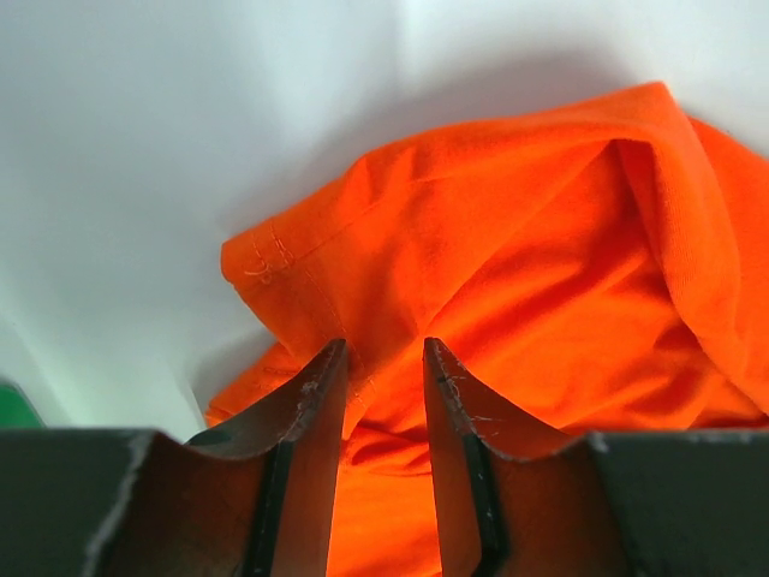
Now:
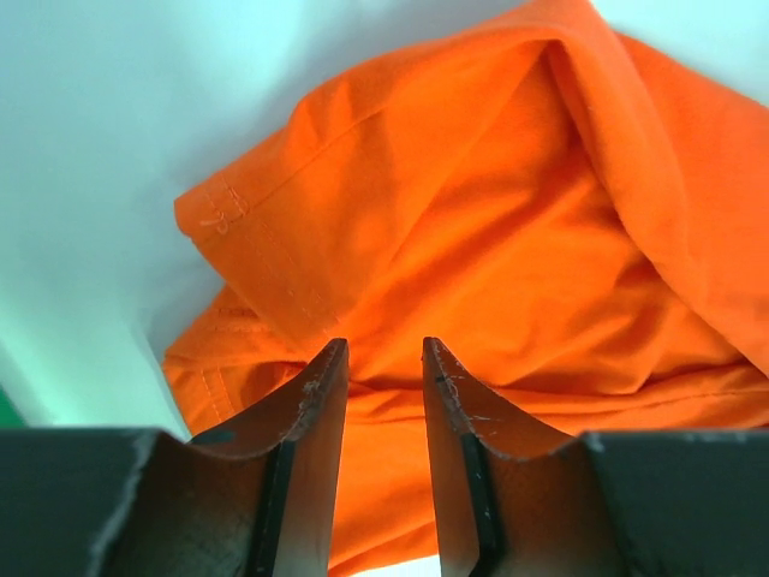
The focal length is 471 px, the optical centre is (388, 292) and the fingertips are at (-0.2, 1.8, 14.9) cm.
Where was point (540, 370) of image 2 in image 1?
[573, 425]
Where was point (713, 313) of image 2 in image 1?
[750, 385]
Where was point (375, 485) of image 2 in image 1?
[403, 529]
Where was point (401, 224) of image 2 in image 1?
[449, 284]
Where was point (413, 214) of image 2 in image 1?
[462, 276]
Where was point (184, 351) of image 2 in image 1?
[226, 406]
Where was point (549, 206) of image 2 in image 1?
[599, 278]
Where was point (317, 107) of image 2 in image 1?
[378, 165]
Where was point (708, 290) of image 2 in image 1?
[748, 364]
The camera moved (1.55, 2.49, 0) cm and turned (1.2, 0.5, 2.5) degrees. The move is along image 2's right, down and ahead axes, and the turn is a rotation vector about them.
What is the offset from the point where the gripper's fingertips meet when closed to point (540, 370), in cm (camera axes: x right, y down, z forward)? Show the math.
Same point in image 1: (573, 425)
Lens distortion: small
Without the rotation = (573, 425) rotated by (-1.2, -0.5, -2.5) degrees = (575, 427)
Parallax in y = 427 - 370 = 57 px
Pixels from centre = 427 - 292 = 135 px
Depth = (focal length * move down - pixels from centre * move ahead) / parallax = (471 * 2.49 - 135 * 0) / 57 = (1172.79 - 0) / 57 = 1172.79 / 57 = 20.6 cm
Right of the camera = (x - centre x) * depth / focal length = (540 - 388) * 20.6 / 471 = 6.6 cm
Down from the camera = (y - centre y) * depth / focal length = (370 - 292) * 20.6 / 471 = 3.4 cm
Offset = (right, down, depth) - fingertips = (6.6, 3.4, 20.6) - (-0.2, 1.8, 14.9) = (6.8, 1.6, 5.7) cm
If I closed now, would that point be between the fingertips? no
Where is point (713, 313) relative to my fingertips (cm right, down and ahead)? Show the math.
Same point in image 1: (750, 385)
Lens distortion: small
Without the rotation = (750, 385) rotated by (-1.2, -0.5, -2.5) degrees = (749, 379)
Parallax in y = 379 - 313 = 66 px
Pixels from centre = 379 - 292 = 87 px
Depth = (focal length * move down - pixels from centre * move ahead) / parallax = (471 * 2.49 - 87 * 0) / 66 = (1172.79 - 0) / 66 = 1172.79 / 66 = 17.8 cm
Right of the camera: about 12.5 cm
Down from the camera: about 0.8 cm
Offset = (right, down, depth) - fingertips = (12.5, 0.8, 17.8) - (-0.2, 1.8, 14.9) = (12.7, -1.0, 2.9) cm
If I closed now, would that point be between the fingertips? no
